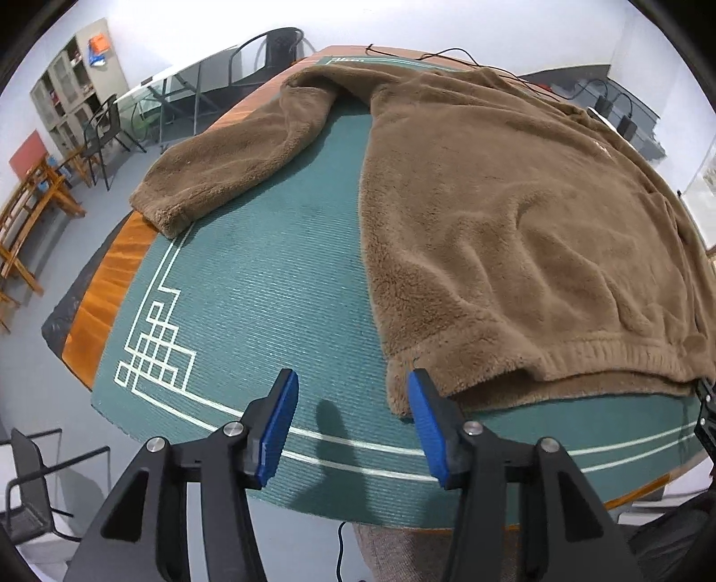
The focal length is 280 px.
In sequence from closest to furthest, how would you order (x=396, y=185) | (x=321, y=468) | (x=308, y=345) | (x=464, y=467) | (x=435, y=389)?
(x=464, y=467) → (x=435, y=389) → (x=321, y=468) → (x=308, y=345) → (x=396, y=185)

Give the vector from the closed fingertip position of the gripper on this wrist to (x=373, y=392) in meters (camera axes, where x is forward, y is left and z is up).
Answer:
(0.014, -0.011, -0.013)

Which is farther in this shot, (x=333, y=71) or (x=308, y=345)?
(x=333, y=71)

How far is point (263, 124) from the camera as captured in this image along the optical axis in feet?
0.767

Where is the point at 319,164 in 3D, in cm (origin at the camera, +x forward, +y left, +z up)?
(22.7, 3.0, 12.7)

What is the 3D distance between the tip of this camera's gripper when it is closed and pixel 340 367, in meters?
0.022

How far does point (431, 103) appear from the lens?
257mm

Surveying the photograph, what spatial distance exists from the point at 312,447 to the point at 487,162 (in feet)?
0.852

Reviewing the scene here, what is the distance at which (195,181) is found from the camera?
201mm

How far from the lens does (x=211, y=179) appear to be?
0.202m

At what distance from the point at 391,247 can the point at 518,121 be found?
0.903ft

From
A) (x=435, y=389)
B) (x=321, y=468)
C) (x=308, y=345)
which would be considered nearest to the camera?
(x=435, y=389)

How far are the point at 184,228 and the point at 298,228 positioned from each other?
0.103 metres

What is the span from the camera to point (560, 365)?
0.444 ft

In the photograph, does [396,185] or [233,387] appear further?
[396,185]

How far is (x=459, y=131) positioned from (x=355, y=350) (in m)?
0.243

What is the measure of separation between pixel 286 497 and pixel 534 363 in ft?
0.503

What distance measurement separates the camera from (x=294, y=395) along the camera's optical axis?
0.353 feet

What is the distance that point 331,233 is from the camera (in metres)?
0.192

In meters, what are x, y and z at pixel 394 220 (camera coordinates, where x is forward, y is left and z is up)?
(0.182, -0.029, 0.058)

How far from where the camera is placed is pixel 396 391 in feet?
0.452

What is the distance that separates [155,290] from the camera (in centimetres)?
17.4

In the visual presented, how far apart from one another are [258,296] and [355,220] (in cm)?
8.8

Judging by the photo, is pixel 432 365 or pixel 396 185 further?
pixel 396 185

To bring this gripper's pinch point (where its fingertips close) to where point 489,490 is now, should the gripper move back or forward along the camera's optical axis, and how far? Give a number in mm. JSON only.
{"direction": "back", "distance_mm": 80}

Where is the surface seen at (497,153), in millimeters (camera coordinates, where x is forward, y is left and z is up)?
(211, -140, 146)

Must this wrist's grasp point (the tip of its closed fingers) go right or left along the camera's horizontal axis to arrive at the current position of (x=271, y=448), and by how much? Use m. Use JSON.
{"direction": "left", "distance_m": 0.025}
